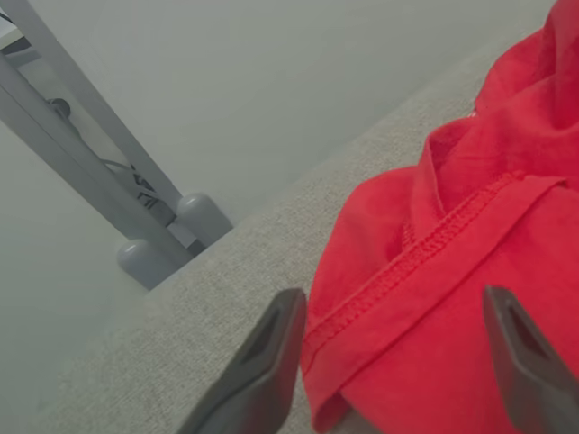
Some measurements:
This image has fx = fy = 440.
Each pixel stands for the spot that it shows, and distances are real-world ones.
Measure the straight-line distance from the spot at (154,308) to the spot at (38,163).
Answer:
27.9 cm
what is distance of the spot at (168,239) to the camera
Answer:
53.2 cm
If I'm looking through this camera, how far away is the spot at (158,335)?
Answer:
20.6 cm
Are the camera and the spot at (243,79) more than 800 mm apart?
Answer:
no
